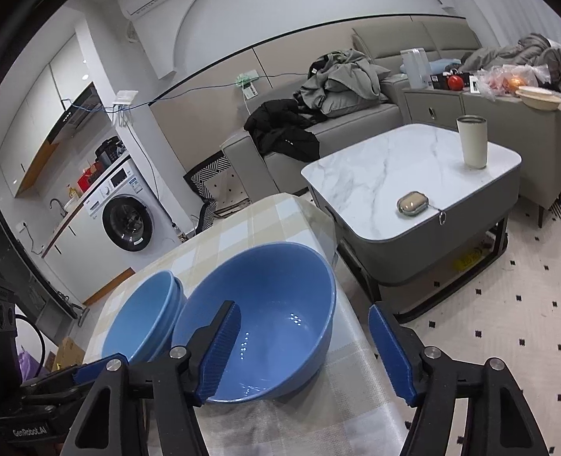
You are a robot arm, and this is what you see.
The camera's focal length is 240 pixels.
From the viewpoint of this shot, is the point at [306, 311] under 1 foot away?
Yes
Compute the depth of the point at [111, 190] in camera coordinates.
5.4 feet
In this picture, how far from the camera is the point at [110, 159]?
6.0 feet
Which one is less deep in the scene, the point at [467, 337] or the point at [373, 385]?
The point at [373, 385]
